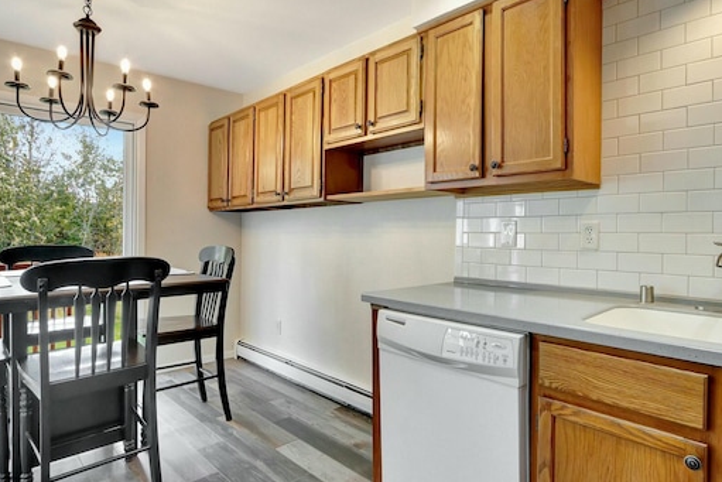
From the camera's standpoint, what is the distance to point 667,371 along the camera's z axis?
1043 millimetres

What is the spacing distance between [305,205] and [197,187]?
1240 millimetres

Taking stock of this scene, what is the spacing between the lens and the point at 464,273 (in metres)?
2.24

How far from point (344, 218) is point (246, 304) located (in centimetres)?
158

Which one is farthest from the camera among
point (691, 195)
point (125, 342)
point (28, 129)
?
point (28, 129)

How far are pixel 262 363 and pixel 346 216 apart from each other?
162 cm

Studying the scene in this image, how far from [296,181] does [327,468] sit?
173 cm

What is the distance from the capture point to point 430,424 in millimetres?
1555

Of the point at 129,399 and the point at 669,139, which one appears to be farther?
the point at 129,399

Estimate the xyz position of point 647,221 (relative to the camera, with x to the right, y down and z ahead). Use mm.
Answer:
(1119, -78, 1630)

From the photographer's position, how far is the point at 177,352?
3740mm

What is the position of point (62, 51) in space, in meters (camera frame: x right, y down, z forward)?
(-1.37, -0.87, 2.03)

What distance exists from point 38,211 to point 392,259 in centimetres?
260

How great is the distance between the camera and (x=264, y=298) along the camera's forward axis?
3.82 metres

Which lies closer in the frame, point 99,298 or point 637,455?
point 637,455

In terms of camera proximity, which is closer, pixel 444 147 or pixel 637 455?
pixel 637 455

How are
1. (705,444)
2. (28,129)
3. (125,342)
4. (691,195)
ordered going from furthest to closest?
(28,129)
(125,342)
(691,195)
(705,444)

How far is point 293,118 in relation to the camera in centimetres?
297

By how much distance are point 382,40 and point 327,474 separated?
2519 mm

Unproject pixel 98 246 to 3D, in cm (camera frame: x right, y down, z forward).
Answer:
(-206, 4, 346)

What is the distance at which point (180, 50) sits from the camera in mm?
3107

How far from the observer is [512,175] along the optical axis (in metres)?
1.74

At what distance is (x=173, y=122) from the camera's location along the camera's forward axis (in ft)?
12.2
